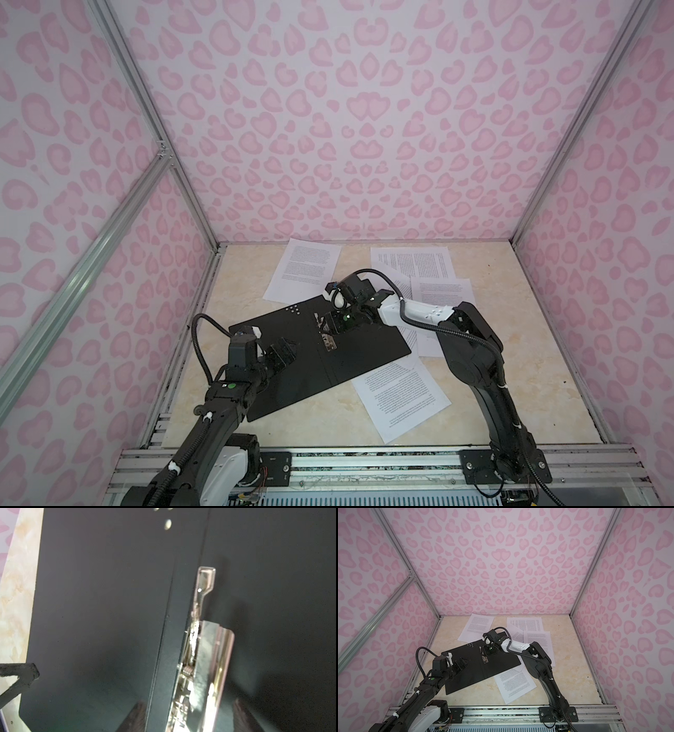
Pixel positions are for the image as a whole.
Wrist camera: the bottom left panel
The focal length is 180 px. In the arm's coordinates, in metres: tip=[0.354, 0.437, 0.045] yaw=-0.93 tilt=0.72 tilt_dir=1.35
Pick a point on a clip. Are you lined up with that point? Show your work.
Clip: pixel (207, 656)
Going straight down, the gripper lands at: (204, 694)
Offset right in the picture: about 0.002 m
Offset up in the picture: about 0.022 m
Picture right, in the arm's axes = (cos(yaw), sin(yaw)) = (cos(-0.93), sin(-0.93)) = (0.598, -0.802)
Picture up, in the arm's axes = (-sin(yaw), cos(yaw)) = (0.802, 0.598)
Move = offset right * picture right + offset up * picture up = 0.002 * (0.598, -0.802) + 0.022 * (0.802, 0.598) = (0.019, 0.012) m
Goal = tip + move = (0.354, 0.437) + (0.019, 0.012) = (0.373, 0.449) m
Distance to move = sqrt(0.019^2 + 0.012^2) = 0.022 m
Lined up (within 0.02 m)? 0.022 >= 0.02, so no
